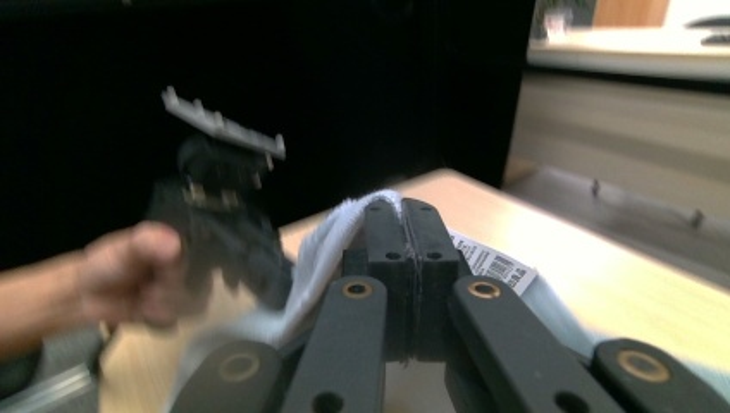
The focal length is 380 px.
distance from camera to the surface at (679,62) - 114.3 cm.
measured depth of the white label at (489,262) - 18.1 cm.
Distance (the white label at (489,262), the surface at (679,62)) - 140.3 cm.
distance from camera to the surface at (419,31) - 139.9 cm.
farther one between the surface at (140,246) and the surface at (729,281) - The surface at (729,281).
